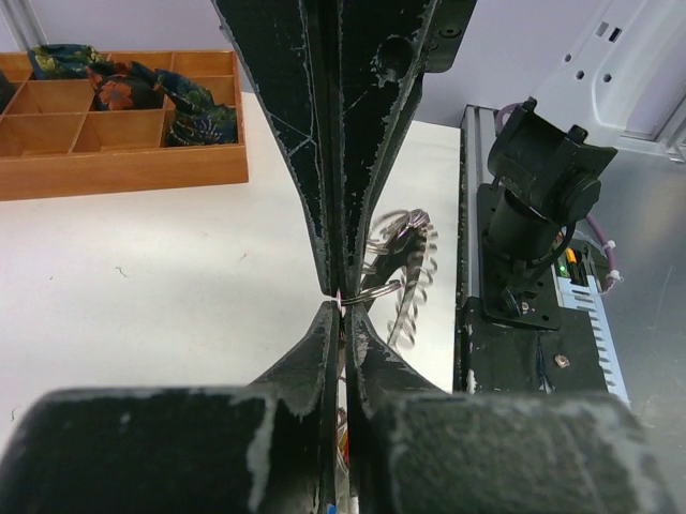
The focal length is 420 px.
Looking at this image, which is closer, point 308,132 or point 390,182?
point 308,132

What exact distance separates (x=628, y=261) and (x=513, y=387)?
22.1cm

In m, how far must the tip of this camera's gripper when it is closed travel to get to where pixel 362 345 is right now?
0.048

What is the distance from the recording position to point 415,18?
0.080 meters

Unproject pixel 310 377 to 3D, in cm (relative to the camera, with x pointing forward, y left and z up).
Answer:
(8.2, 0.8, -2.4)

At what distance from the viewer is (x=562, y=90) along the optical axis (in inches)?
12.06

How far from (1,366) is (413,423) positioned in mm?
395

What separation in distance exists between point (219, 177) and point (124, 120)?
0.134 m

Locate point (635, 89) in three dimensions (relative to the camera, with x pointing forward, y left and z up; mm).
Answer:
(286, -197, 116)

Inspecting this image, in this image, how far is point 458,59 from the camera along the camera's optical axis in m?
0.608

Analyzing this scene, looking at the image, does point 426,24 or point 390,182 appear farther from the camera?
point 390,182

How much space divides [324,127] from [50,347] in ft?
1.111

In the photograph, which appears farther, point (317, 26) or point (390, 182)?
point (390, 182)

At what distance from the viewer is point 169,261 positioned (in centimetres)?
39.5

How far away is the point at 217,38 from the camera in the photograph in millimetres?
641

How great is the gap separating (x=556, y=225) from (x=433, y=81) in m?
0.359

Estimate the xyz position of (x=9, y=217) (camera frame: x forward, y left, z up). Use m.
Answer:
(0.417, 0.344, 0.039)

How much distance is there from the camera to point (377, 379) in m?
0.082

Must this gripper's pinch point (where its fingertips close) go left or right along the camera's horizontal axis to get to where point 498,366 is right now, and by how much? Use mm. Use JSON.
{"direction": "right", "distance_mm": 126}

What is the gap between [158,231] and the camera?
1.380ft

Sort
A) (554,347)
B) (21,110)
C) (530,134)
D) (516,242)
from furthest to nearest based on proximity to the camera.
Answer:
(21,110), (516,242), (554,347), (530,134)

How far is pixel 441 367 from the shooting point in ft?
1.123

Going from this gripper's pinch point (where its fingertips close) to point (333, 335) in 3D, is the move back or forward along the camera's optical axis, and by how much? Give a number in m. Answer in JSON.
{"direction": "back", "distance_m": 0.039}

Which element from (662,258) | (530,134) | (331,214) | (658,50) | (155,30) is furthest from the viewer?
(155,30)

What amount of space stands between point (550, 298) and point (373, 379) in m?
0.357

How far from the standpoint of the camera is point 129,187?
45.4 cm

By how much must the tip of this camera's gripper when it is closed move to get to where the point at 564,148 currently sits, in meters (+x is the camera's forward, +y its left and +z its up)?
(0.158, -0.161, 0.099)
